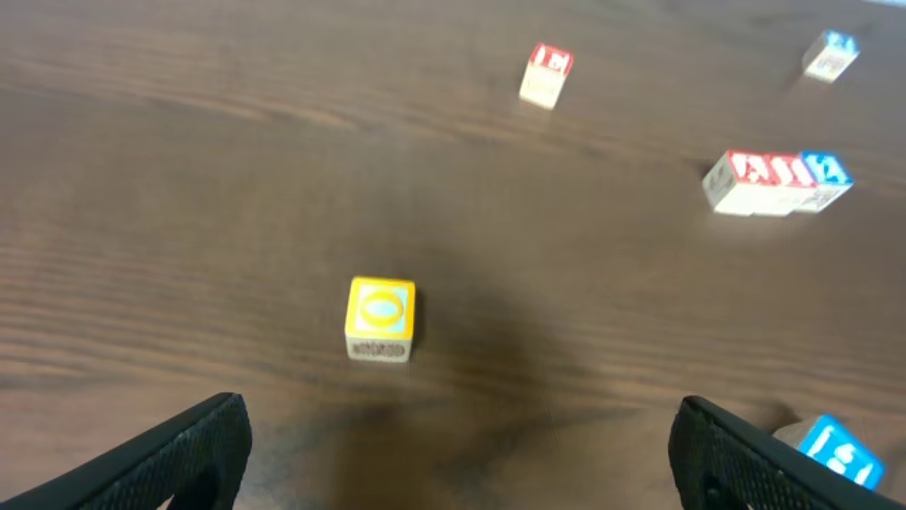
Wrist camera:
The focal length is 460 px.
- How much more forward travel do the fingers need to be level with the block at column 382, row 298?
1) 11 cm 2) 23 cm 3) 48 cm
- 1
- From the wrist camera, does the red-faced cube at column 756, row 183 show up left or right of the gripper?
1) left 2) right
- 2
- Does aligning the hand with the block at column 382, row 298 involve moving right?
1) No 2) Yes
- 1
- how far forward along the gripper's axis is the red-faced cube at column 756, row 183 relative to the finger tips
1) 43 cm 2) 22 cm
- 2
